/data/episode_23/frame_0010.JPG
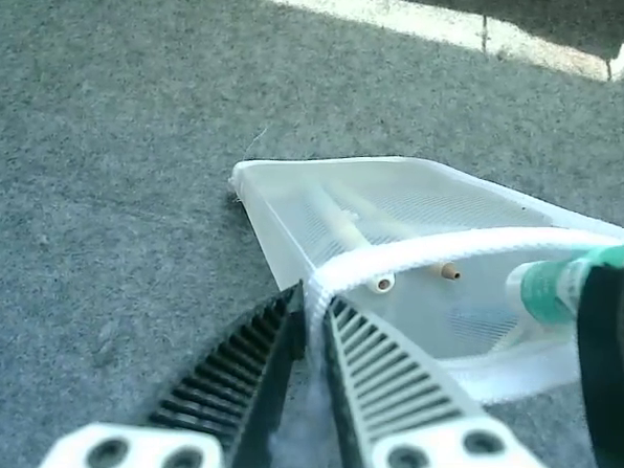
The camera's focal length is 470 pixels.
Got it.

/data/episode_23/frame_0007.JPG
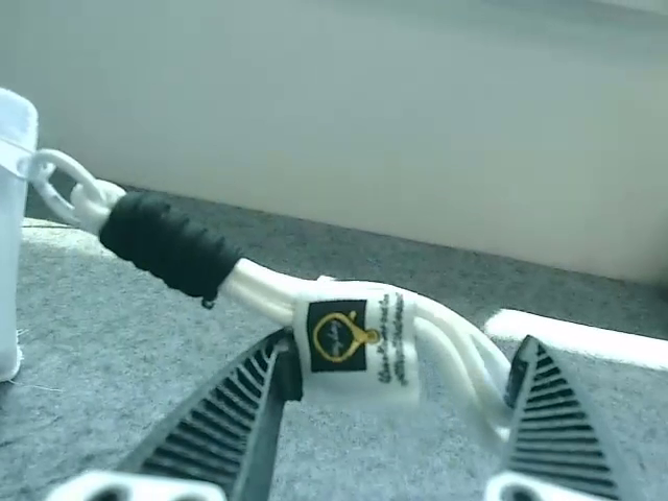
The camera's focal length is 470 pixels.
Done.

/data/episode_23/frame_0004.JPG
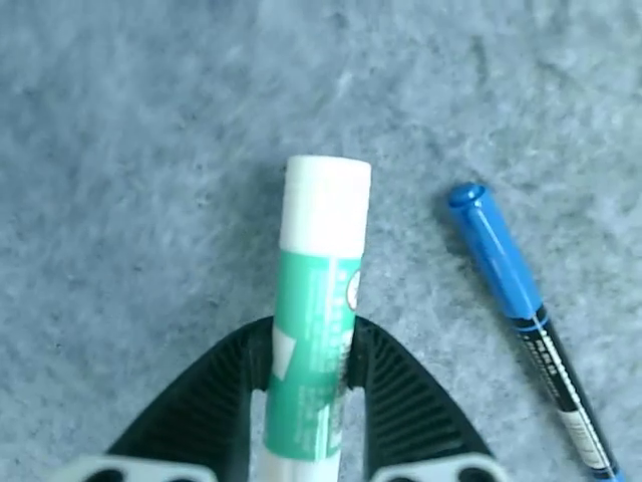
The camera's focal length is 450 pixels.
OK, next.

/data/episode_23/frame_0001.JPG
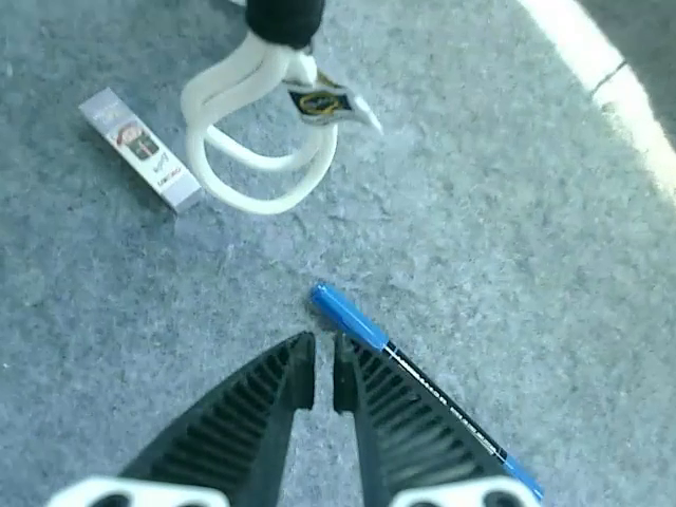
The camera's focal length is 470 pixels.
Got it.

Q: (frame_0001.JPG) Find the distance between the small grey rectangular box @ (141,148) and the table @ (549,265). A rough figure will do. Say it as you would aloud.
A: two hundred four millimetres
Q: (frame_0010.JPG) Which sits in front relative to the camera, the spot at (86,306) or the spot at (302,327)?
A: the spot at (302,327)
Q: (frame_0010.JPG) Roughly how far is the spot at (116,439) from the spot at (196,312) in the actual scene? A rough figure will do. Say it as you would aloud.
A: two hundred thirty-two millimetres
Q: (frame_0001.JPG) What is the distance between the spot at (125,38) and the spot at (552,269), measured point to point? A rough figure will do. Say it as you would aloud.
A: two hundred forty-one millimetres
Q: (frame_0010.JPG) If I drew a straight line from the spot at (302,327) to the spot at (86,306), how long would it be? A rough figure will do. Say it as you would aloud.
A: two hundred twenty-eight millimetres
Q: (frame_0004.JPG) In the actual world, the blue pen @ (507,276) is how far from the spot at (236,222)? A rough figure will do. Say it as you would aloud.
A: seventy-seven millimetres
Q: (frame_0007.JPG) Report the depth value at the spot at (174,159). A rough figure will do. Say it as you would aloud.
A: four hundred eighty-six millimetres
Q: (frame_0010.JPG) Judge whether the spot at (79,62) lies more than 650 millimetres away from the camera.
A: no
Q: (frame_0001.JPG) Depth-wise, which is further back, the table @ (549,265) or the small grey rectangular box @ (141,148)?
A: the table
